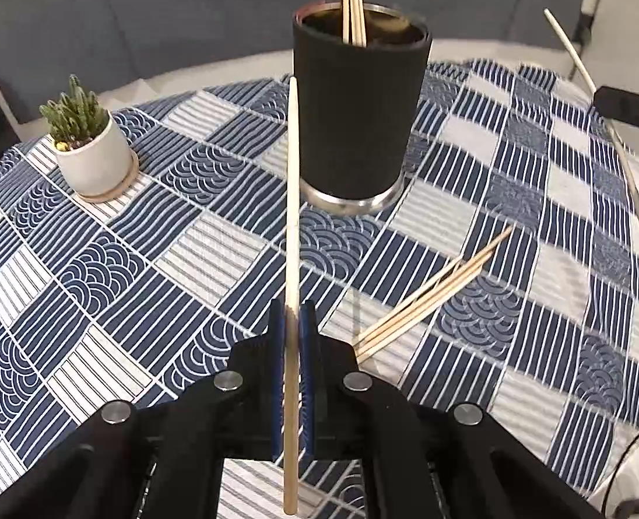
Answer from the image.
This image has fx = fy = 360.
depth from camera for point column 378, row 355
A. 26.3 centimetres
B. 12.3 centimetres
A. 26.3 centimetres

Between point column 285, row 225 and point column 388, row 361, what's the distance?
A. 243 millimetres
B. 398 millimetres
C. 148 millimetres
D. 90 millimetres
C. 148 millimetres

